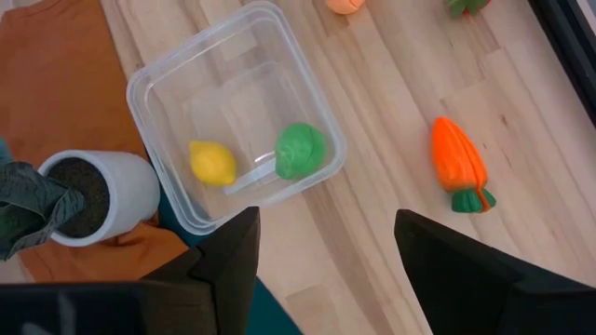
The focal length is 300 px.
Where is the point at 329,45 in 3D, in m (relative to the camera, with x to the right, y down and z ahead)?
(0.036, -0.133, 0.322)

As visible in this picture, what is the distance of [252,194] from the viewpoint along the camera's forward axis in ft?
1.110

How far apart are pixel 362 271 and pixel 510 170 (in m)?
0.175

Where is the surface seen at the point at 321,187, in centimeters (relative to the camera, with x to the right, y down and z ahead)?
(2.8, 1.8, 32.4)

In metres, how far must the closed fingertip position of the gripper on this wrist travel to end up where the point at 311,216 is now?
0.219

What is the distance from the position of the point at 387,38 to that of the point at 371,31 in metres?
0.019

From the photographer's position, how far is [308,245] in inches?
12.86

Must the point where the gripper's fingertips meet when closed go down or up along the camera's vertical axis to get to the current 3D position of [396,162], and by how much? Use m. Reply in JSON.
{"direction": "up", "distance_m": 0.027}

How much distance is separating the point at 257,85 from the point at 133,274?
0.859 feet

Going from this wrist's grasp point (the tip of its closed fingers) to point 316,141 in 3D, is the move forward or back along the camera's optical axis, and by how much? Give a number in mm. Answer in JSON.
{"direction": "forward", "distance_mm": 170}

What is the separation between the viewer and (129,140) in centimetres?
36.3

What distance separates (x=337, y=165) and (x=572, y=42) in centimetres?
23.9

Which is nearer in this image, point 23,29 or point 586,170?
point 586,170

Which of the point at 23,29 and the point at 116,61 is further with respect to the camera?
the point at 23,29

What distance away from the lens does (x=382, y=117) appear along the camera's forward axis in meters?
0.312

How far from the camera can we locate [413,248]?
0.312ft

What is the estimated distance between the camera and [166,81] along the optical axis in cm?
35.8

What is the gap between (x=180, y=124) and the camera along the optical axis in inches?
13.96

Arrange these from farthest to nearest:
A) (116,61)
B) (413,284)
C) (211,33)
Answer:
(116,61), (211,33), (413,284)

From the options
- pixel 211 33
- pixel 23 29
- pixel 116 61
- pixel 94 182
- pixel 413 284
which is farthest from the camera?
pixel 23 29

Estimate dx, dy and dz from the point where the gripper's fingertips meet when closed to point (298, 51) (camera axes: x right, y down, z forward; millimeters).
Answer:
(-8, -123, 159)

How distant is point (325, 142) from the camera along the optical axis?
0.952 feet

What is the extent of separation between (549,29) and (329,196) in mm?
259

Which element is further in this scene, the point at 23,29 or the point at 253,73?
the point at 23,29

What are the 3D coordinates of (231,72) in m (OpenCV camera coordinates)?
(-0.072, -0.111, 0.343)

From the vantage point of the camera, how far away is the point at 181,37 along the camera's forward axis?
1.162ft

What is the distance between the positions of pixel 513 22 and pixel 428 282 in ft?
1.041
